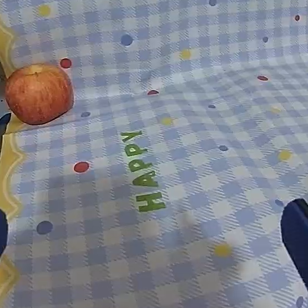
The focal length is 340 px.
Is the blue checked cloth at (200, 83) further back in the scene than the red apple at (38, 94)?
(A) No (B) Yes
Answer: B
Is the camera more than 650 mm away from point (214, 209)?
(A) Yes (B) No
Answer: B
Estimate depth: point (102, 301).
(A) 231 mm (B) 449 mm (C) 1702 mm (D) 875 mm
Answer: A
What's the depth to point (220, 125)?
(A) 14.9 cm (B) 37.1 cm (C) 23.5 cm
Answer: B
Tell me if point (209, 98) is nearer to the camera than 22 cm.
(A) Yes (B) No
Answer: B
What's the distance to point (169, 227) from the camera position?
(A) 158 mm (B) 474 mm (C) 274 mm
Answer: C
